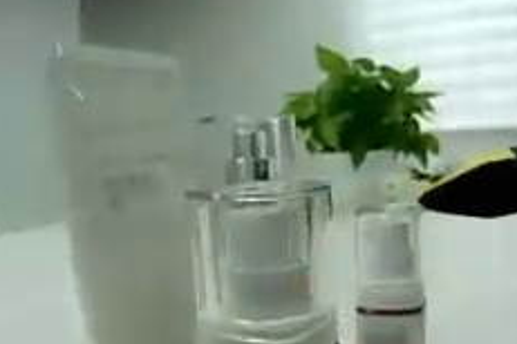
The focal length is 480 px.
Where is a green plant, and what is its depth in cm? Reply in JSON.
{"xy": [368, 106], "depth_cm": 95.6}
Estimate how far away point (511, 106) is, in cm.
211.8
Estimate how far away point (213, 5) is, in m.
3.019
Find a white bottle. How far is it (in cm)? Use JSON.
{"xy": [388, 233], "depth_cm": 18.2}
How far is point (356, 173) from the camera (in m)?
0.944
